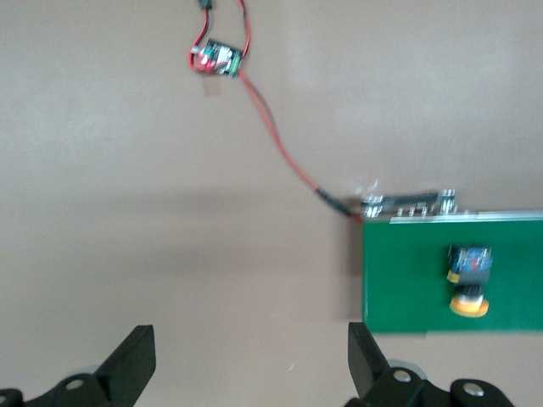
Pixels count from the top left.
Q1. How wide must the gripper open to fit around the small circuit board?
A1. About 3.7 cm across.

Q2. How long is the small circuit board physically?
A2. Approximately 5.5 cm.

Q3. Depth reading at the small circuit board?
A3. About 42.4 cm from the camera.

